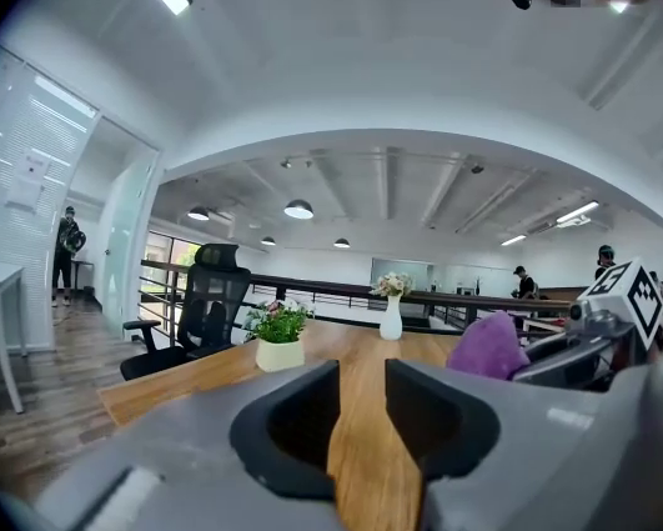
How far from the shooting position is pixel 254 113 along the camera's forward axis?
63.96 inches

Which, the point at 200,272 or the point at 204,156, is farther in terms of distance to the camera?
the point at 204,156

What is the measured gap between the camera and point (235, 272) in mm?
1105

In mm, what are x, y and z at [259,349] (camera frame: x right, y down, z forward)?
(-191, 215, 455)

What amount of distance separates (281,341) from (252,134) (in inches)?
75.65

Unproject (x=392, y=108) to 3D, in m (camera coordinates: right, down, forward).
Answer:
(0.445, -1.237, 1.155)

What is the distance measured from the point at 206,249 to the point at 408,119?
5.557 feet

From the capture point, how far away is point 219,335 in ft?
3.300

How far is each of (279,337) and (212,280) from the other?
0.912 m

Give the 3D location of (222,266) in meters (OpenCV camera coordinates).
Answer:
(-0.683, 0.008, 1.113)

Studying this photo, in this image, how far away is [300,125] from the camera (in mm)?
1381

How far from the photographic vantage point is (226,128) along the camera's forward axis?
5.661ft

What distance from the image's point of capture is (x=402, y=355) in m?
0.603

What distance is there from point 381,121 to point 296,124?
72.6 centimetres

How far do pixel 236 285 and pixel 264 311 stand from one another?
712mm

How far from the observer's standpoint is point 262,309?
0.498 metres

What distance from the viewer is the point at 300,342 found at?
1.606ft

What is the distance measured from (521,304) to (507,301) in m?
0.115

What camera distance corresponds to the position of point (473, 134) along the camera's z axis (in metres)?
0.949
